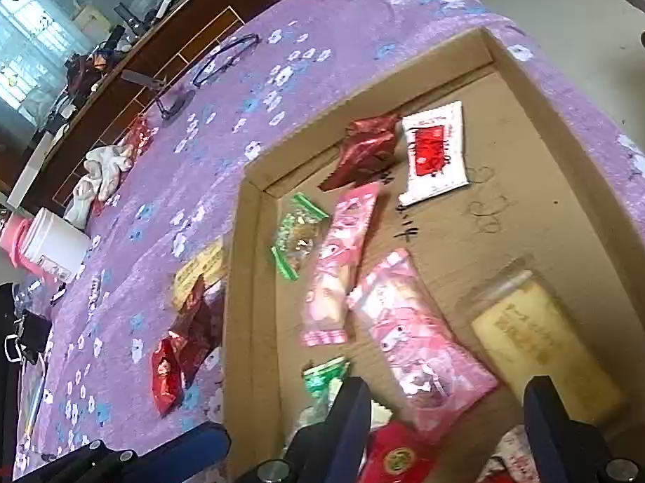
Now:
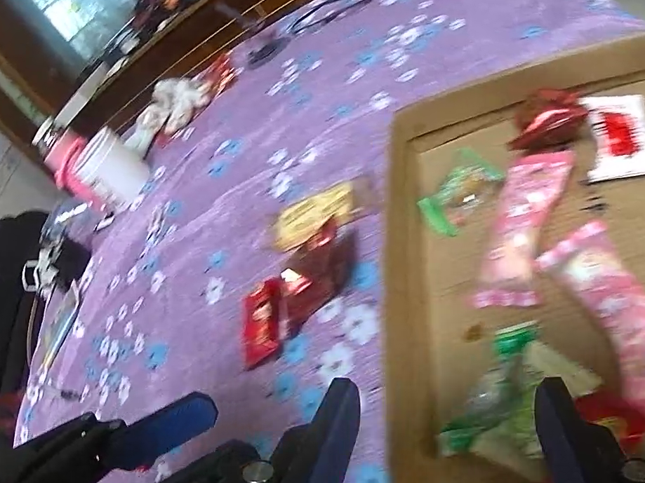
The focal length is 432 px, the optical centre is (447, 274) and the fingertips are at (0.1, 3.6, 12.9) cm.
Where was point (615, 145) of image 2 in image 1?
[423, 164]
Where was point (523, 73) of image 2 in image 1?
[346, 105]
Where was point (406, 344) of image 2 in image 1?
[248, 388]
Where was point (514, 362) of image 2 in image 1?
[322, 399]
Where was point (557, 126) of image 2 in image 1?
[361, 159]
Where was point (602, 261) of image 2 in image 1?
[391, 294]
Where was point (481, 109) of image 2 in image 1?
[322, 146]
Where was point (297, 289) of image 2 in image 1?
[180, 346]
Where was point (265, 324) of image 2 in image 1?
[165, 378]
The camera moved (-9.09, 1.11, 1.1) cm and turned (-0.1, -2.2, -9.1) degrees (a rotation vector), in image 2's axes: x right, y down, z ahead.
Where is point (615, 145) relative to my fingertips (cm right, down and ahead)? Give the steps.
In image 1: (423, 164)
Lens distortion: too large to triangulate
Depth by eye ≈ 22.8 cm
Right of the camera ≈ 9.6 cm
Down from the camera ≈ -7.4 cm
From the fingertips = (right, down, depth) - fingertips = (9.6, -7.4, 22.8) - (0.1, 3.6, 12.9) = (9.5, -11.0, 9.9) cm
Between the fingers? no
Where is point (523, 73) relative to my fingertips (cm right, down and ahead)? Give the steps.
In image 1: (346, 105)
Lens distortion: too large to triangulate
Depth by eye ≈ 26.2 cm
Right of the camera ≈ 5.0 cm
Down from the camera ≈ -13.4 cm
From the fingertips = (right, down, depth) - fingertips = (5.0, -13.4, 26.2) - (0.1, 3.6, 12.9) = (4.9, -17.0, 13.3) cm
Between the fingers? no
